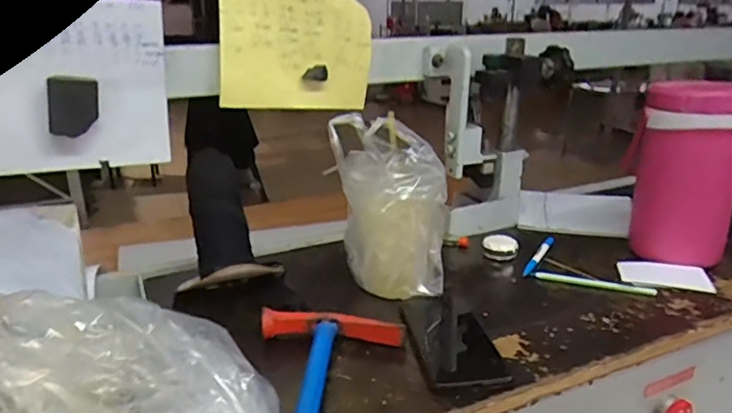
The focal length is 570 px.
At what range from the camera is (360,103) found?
0.81 metres

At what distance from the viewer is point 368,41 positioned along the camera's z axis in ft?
2.58

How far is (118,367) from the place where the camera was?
0.42m

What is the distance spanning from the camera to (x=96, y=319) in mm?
429

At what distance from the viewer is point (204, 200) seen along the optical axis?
71.4 cm

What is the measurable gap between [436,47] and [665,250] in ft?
2.22

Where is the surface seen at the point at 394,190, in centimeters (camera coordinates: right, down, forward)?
(3.1, -1.8, 61.7)

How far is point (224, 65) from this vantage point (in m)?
0.70

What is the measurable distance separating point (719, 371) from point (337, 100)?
573mm

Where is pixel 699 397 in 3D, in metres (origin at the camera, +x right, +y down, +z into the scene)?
(0.385, 0.221, 0.655)

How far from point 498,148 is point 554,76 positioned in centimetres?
13.4

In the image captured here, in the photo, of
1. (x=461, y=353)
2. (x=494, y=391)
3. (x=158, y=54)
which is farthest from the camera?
(x=461, y=353)

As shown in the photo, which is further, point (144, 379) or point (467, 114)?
point (467, 114)

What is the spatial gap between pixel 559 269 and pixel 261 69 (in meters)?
0.47

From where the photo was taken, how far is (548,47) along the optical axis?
31.91 inches

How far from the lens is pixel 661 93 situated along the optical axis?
0.71m

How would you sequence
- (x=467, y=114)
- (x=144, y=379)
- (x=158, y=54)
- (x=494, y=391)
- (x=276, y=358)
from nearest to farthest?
(x=144, y=379)
(x=494, y=391)
(x=276, y=358)
(x=158, y=54)
(x=467, y=114)

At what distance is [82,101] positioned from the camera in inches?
24.79

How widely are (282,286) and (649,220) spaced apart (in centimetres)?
72.8

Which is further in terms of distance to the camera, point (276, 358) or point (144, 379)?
point (276, 358)

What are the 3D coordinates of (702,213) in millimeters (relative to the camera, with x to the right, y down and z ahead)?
(577, 11, 972)

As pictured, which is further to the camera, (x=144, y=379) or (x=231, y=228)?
(x=231, y=228)

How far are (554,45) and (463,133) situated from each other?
0.17 metres
